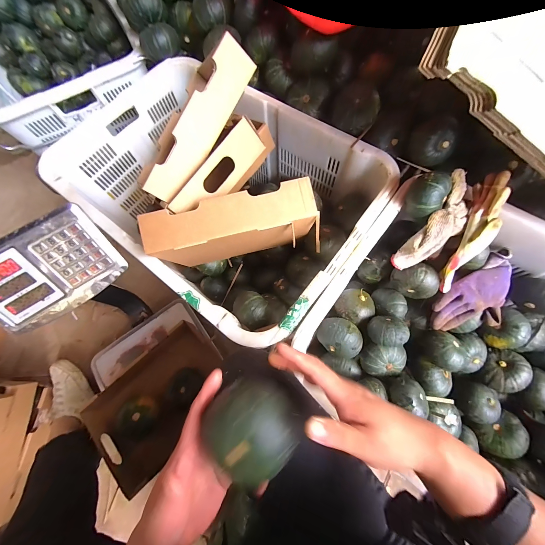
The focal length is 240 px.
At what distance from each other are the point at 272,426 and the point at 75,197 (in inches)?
22.09

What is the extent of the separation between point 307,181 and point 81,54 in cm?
108.7

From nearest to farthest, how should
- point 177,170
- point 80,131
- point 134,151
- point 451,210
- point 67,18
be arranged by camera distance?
point 451,210, point 177,170, point 80,131, point 134,151, point 67,18

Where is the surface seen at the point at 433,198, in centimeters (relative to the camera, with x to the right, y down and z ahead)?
(26.7, -12.2, 40.5)

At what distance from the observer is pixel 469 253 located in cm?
40.8

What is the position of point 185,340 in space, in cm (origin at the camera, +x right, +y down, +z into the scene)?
(-21.5, 16.9, 60.5)

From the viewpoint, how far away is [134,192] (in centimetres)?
75.3

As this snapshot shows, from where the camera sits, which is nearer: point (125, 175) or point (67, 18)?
point (125, 175)

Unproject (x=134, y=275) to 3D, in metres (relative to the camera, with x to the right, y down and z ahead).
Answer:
(-0.411, 0.008, 0.728)

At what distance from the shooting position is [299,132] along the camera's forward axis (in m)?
0.563

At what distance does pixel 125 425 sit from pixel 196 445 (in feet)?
1.379

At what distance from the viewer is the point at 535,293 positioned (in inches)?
18.33

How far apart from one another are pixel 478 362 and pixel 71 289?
2.707 feet

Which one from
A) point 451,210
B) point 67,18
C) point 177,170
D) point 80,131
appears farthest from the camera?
point 67,18

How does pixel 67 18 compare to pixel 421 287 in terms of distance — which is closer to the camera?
pixel 421 287

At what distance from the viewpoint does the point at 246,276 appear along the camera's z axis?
0.677m

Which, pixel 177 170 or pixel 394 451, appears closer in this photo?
pixel 394 451

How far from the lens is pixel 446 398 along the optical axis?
0.482 m

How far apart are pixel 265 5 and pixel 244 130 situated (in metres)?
0.419

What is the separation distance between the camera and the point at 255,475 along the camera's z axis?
0.209 meters

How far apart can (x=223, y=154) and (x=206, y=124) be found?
0.061 metres

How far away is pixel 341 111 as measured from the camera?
49.7cm

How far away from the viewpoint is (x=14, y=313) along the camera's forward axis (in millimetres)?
448
